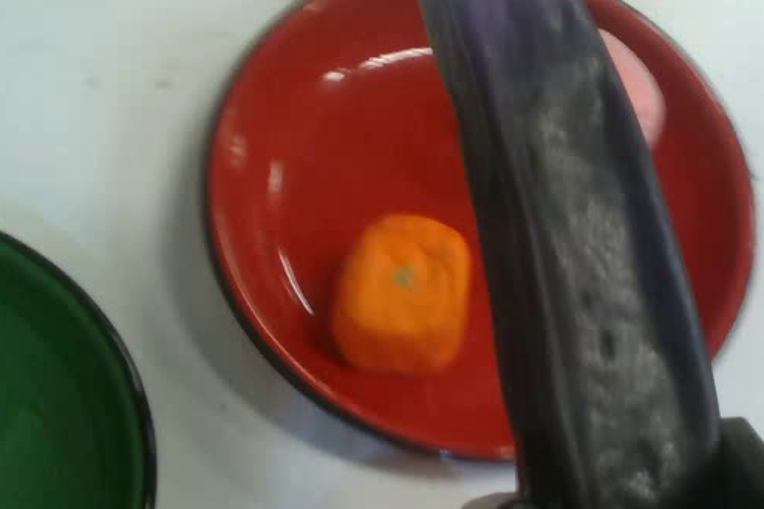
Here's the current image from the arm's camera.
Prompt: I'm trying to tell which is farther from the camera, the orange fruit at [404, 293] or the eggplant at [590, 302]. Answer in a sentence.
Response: Between the orange fruit at [404, 293] and the eggplant at [590, 302], the one lying at greater depth is the orange fruit.

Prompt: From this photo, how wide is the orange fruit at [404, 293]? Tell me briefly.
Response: Width-wise, the orange fruit at [404, 293] comes in at 5.3 cm.

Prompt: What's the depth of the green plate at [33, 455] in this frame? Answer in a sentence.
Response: The green plate at [33, 455] lies at roughly 36.0 cm from the camera.

